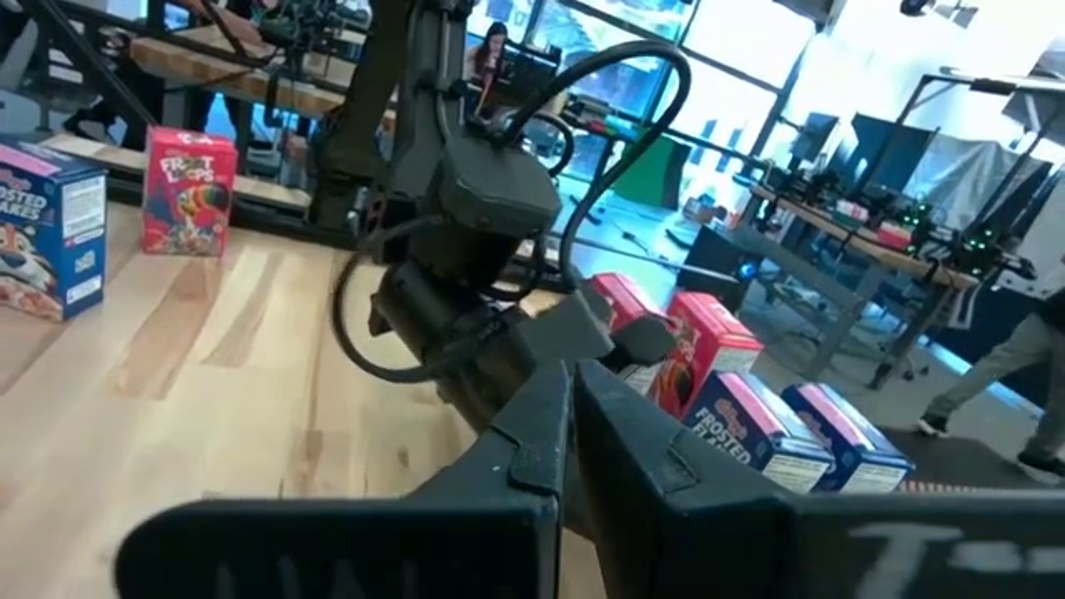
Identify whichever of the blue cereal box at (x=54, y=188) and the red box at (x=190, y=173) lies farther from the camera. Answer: The red box
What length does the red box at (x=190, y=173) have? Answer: 12.5 cm
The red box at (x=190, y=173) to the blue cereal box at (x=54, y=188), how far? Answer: 15.9 cm
